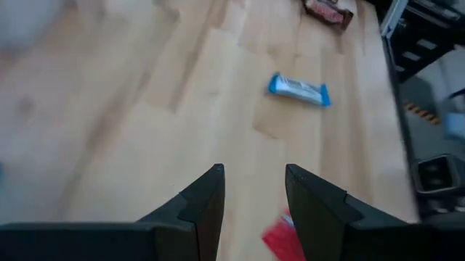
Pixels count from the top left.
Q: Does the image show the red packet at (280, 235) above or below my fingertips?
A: The red packet at (280, 235) appears below the fingertips in the image.
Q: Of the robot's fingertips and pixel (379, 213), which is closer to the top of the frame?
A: The robot's fingertips are nearer the top of the frame than pixel (379, 213).
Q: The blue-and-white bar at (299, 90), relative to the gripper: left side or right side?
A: That's right.
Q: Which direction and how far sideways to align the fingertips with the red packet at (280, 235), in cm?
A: I'd say 3.3 cm right.
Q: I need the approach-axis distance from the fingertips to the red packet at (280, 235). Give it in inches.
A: Estimated 3.2 in.
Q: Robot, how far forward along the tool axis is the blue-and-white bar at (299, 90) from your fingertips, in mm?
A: About 212 mm along the axis.
